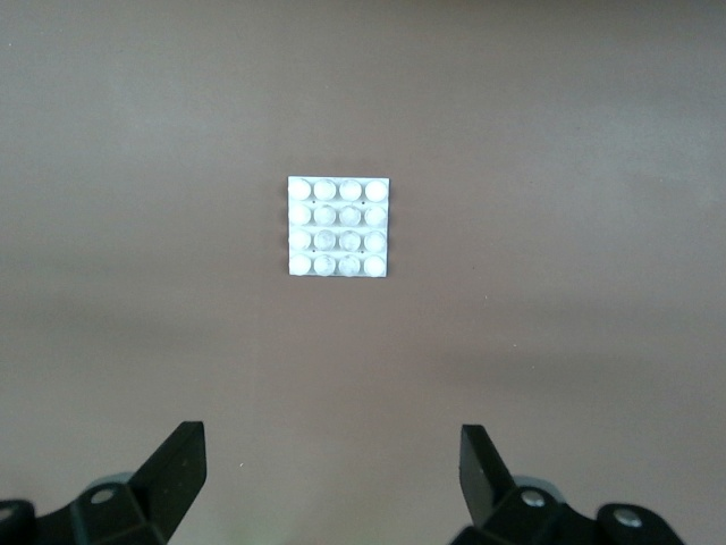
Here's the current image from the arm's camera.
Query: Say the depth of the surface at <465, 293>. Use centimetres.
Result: About 58.8 centimetres
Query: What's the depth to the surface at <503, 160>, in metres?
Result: About 0.554 metres
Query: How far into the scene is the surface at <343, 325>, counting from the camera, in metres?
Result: About 0.599 metres
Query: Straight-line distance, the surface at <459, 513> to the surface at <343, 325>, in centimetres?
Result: About 33.9 centimetres
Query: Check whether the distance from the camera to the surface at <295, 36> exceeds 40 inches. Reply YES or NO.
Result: NO
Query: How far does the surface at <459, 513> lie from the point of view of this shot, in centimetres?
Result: About 65.1 centimetres
